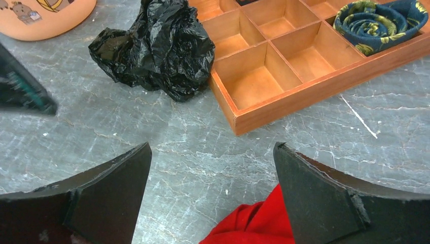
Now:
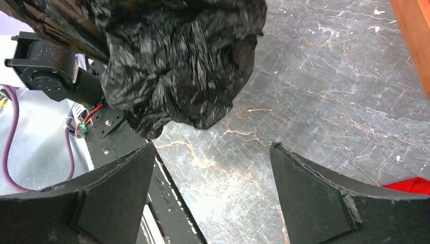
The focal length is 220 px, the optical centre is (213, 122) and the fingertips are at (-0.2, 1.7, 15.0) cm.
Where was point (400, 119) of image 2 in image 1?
[222, 157]
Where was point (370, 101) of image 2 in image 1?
[199, 146]
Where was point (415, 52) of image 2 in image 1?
[218, 101]
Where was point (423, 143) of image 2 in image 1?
[240, 173]
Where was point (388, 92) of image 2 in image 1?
[209, 135]
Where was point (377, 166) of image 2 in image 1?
[213, 205]
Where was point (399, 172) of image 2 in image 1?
[230, 204]
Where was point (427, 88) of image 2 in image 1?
[233, 128]
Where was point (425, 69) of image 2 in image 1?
[227, 113]
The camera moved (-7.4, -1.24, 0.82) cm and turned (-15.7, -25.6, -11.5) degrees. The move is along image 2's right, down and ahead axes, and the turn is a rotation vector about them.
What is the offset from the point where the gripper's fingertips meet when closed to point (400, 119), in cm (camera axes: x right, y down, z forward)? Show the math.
Same point in image 1: (222, 157)
Lens distortion: small
Corrected for the turn = (222, 157) rotated by (15.7, 25.6, 11.5) degrees = (327, 108)
Shift in x = 327 - 400 = -73 px
Pixels from centre = 327 - 213 = 114 px
Depth = (focal length · move right - pixels from centre · move ahead) / shift = (220 · (-7.4) - 114 · 0.82) / (-73) = (-1628 - 93.48) / (-73) = -1721.48 / (-73) = 23.6 cm
Right of the camera ≈ 20.3 cm
Down from the camera ≈ -0.3 cm
From the fingertips = (right, down, depth) - fingertips = (20.3, -0.3, 23.6) - (-0.2, 1.7, 15.0) = (20.5, -2.0, 8.6) cm
Between the fingers? no
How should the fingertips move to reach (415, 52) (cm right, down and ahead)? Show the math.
Same point in image 1: (218, 101)
Lens distortion: small
Corrected for the turn = (218, 101) rotated by (15.7, 25.6, 11.5) degrees = (341, 42)
Shift in x = 341 - 415 = -74 px
Pixels from centre = 341 - 213 = 128 px
Depth = (focal length · move right - pixels from centre · move ahead) / shift = (220 · (-7.4) - 128 · 0.82) / (-74) = (-1628 - 104.96) / (-74) = -1732.96 / (-74) = 23.4 cm
Right of the camera ≈ 21.6 cm
Down from the camera ≈ -7.6 cm
From the fingertips = (right, down, depth) - fingertips = (21.6, -7.6, 23.4) - (-0.2, 1.7, 15.0) = (21.8, -9.3, 8.4) cm
Between the fingers? no
